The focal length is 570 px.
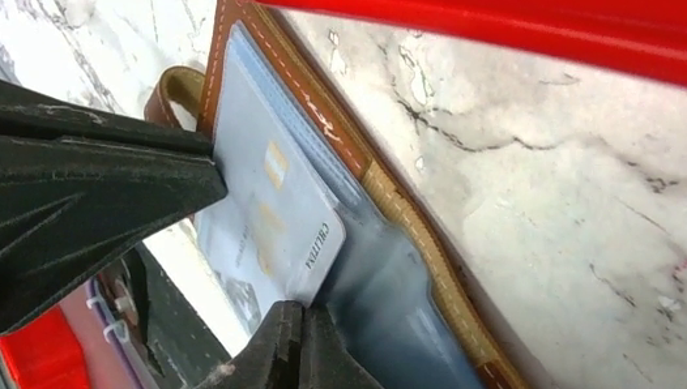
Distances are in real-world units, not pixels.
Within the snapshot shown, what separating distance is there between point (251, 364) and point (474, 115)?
56 mm

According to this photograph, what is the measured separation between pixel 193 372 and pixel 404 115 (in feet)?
0.761

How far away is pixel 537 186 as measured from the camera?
0.292 feet

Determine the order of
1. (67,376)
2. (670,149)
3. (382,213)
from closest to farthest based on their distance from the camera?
(670,149) → (382,213) → (67,376)

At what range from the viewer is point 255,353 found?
102mm

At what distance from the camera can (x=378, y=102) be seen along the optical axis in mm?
113

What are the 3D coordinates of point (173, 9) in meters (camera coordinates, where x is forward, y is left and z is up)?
(0.173, 0.051, 0.055)

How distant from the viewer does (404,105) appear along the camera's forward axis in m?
0.107

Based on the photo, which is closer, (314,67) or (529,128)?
(529,128)

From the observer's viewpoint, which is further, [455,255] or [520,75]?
[455,255]

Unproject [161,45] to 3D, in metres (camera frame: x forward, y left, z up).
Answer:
(0.189, 0.060, 0.049)

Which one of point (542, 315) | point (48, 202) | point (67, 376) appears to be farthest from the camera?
point (67, 376)

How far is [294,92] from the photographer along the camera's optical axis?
126mm

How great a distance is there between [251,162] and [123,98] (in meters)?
0.122

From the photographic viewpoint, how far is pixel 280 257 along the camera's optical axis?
0.149 m

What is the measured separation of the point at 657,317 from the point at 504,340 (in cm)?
3.0

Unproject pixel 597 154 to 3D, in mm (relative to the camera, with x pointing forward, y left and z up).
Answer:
(80, -35, 5)

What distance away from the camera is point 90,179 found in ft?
0.450

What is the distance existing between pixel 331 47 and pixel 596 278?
68 millimetres

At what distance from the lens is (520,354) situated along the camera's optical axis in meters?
0.102

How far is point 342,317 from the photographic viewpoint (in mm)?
134

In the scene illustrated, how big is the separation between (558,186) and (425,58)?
32 mm

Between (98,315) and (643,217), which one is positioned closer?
(643,217)
